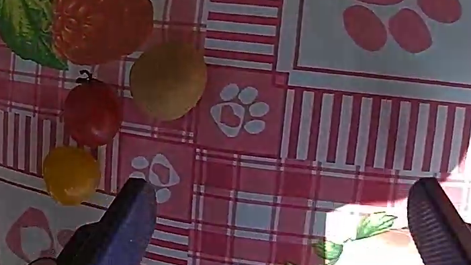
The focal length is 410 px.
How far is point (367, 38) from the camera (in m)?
0.137
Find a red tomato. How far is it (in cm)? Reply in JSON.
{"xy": [91, 113], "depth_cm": 12.9}
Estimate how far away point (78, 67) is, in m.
0.146
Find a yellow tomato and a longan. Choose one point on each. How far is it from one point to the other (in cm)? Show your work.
Yellow tomato: pixel (70, 175), depth: about 12.9 cm
Longan: pixel (168, 80), depth: about 12.3 cm
Gap in the image plane: about 5.1 cm
Depth gap = 12.9 - 12.3 = 0.6 cm
Straight-line distance = sqrt(gap in the image plane^2 + depth gap^2) = sqrt(5.1^2 + 0.6^2) = 5.1 cm
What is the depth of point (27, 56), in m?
0.147
